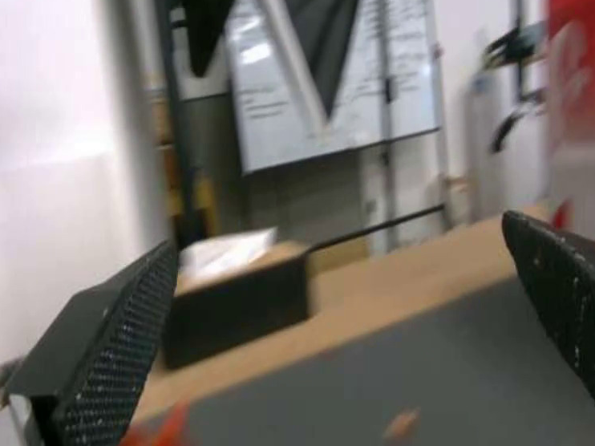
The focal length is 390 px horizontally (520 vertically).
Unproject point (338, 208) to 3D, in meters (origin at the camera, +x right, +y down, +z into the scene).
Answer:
(0.292, -0.081, 2.759)

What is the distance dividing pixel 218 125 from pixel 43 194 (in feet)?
6.40

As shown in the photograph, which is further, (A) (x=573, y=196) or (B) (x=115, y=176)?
(B) (x=115, y=176)

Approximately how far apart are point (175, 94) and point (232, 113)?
172.7cm

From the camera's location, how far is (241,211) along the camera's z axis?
2594 mm

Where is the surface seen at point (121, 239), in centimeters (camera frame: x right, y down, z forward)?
(-28.5, 1.9, 63.4)

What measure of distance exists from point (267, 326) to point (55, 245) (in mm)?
348

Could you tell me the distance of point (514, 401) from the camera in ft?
1.21

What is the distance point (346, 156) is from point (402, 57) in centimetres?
61.9

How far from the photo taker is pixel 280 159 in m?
2.43

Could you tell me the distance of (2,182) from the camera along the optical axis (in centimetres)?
58.8

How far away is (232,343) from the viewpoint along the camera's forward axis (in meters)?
0.56

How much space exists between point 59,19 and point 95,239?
26.2 centimetres

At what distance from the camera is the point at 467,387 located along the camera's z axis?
1.305 ft

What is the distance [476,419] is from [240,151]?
2.10 meters

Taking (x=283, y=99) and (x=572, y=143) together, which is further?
(x=283, y=99)

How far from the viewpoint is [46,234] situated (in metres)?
0.61

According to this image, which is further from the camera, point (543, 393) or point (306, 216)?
point (306, 216)

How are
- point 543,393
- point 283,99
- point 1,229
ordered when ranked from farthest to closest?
point 283,99
point 1,229
point 543,393

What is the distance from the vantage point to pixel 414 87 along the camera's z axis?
2.60 metres

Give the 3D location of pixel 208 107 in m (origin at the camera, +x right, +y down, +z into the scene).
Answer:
(-0.571, -0.553, 2.482)

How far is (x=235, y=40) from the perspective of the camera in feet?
7.28

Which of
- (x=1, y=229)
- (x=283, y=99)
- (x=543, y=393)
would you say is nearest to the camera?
(x=543, y=393)
